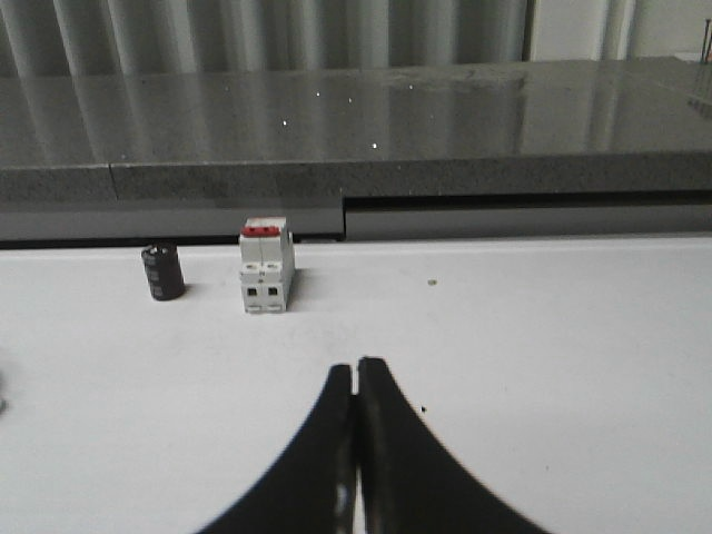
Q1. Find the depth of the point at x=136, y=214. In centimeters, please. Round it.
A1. The camera is 58 cm from the point at x=136, y=214.

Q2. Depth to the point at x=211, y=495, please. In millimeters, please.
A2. 308 mm.

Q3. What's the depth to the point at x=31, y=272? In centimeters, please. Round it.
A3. I'd estimate 55 cm.

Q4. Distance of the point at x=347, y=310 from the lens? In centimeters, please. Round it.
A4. The depth is 47 cm.

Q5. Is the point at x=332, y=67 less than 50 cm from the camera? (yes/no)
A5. No

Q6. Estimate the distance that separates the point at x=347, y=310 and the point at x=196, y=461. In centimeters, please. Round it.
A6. It comes to 18 cm.

